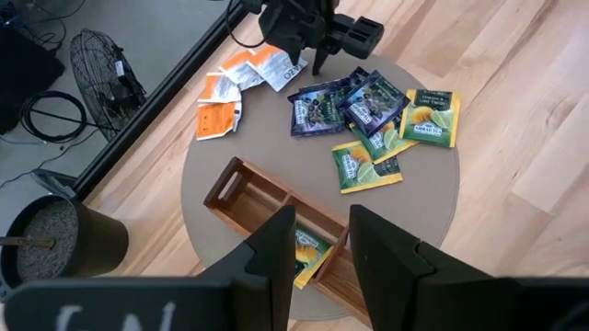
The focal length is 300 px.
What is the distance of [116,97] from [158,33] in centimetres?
82.6

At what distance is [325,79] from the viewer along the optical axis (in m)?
0.435

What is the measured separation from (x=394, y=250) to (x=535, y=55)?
0.435 m

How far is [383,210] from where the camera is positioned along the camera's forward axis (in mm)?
360

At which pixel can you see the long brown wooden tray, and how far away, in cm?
(241,194), 40.5 cm

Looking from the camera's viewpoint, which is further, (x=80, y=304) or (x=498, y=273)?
(x=498, y=273)

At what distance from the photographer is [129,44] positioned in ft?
6.084

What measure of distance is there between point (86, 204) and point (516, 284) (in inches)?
23.15

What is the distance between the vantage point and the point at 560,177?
1.055 feet

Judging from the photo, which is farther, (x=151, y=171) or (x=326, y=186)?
(x=151, y=171)

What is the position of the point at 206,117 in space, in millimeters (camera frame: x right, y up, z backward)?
(-142, 80, -467)

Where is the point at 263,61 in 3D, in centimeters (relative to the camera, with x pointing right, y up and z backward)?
(-5.1, 16.5, -45.8)

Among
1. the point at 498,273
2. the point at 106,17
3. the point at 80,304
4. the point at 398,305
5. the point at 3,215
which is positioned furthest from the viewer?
the point at 106,17

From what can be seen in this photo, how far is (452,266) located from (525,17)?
471mm

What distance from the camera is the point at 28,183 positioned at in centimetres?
170.7

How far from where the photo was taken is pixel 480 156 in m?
0.349

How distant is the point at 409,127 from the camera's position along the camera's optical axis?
1.224ft

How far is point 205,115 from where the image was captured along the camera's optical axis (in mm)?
468
